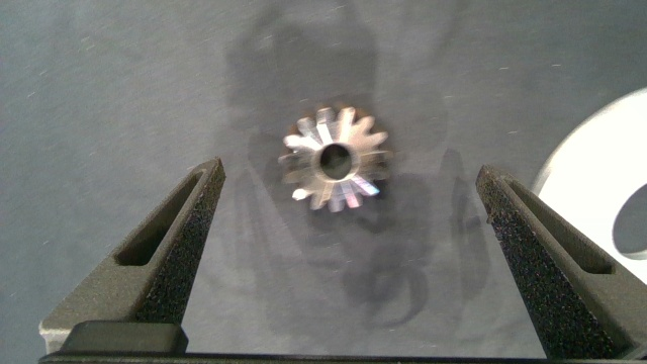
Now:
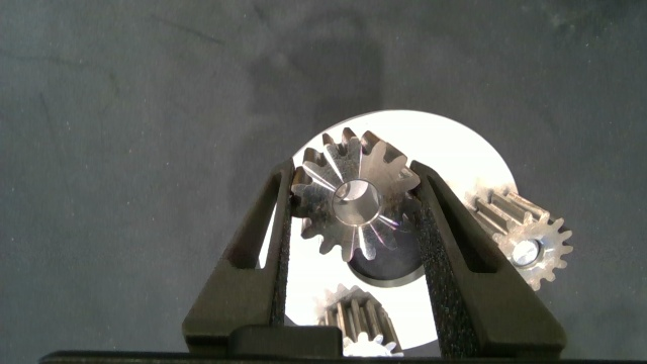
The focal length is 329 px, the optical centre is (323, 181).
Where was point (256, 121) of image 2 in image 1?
[600, 54]
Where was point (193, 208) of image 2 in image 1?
[495, 125]
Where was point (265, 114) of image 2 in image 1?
[613, 49]
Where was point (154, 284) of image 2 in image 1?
[413, 193]
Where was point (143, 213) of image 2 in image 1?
[447, 114]
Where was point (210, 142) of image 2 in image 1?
[549, 60]
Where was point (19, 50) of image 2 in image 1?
out of view
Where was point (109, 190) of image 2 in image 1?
[430, 78]
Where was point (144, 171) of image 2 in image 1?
[473, 69]
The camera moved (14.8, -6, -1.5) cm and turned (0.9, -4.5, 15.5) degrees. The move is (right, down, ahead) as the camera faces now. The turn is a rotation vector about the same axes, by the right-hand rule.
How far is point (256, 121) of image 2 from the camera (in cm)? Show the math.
Match in image 1: (600, 54)
Lens distortion: small
Corrected for the turn = (600, 54) rotated by (-0.9, 4.5, -15.5) degrees = (597, -26)
Parallax in x = 597 - 256 = 341 px
Pixels from centre = 597 - 323 = 274 px
Depth = (focal length · move right - pixels from centre · move ahead) / parallax = (329 · 14.8 - 274 · (-1.5)) / 341 = (4869.2 - (-411)) / 341 = 5280.2 / 341 = 15.5 cm
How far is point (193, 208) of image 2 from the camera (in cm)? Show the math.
Match in image 1: (495, 125)
Lens distortion: small
Corrected for the turn = (495, 125) rotated by (-0.9, 4.5, -15.5) degrees = (507, 79)
Parallax in x = 507 - 193 = 314 px
Pixels from centre = 507 - 323 = 184 px
Depth = (focal length · move right - pixels from centre · move ahead) / parallax = (329 · 14.8 - 184 · (-1.5)) / 314 = (4869.2 - (-276)) / 314 = 5145.2 / 314 = 16.4 cm
